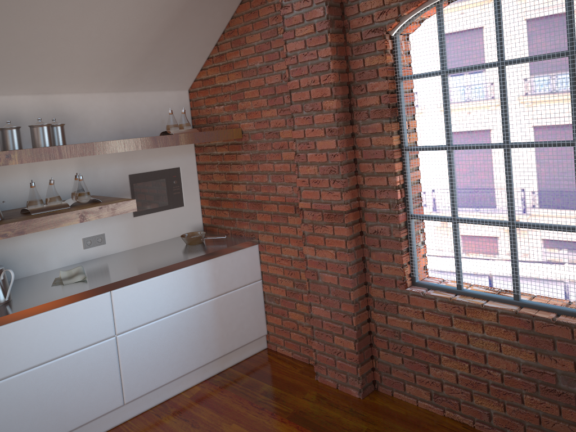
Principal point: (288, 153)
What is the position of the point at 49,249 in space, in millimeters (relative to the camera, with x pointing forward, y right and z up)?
(3389, -1635, -656)

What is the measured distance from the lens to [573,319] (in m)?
2.28

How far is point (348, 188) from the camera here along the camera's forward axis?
117 inches

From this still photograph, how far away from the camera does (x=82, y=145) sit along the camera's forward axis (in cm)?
291

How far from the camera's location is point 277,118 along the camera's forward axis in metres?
3.48

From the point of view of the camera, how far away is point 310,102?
305 cm

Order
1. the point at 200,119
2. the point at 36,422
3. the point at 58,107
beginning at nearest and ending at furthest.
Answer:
the point at 36,422 < the point at 58,107 < the point at 200,119

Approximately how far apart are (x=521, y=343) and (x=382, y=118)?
4.43 feet

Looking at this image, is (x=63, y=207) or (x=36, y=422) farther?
(x=63, y=207)

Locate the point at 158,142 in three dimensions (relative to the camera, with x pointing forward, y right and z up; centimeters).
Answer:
(326, -85, 8)

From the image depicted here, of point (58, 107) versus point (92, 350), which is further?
point (58, 107)

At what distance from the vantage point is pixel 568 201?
5399mm

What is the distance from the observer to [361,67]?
2.90 m

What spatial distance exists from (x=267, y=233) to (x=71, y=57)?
182cm

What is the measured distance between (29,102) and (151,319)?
165 centimetres

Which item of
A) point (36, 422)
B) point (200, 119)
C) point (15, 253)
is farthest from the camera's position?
point (200, 119)

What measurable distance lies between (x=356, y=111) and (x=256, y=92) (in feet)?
2.96

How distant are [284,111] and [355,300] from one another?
1.33 metres

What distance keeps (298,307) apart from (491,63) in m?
2.11

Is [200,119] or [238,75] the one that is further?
[200,119]

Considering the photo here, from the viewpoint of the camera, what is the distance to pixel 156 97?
398cm

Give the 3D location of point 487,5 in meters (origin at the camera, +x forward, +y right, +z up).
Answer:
(5.66, 2.28, 1.70)

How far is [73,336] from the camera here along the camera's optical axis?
2796 mm
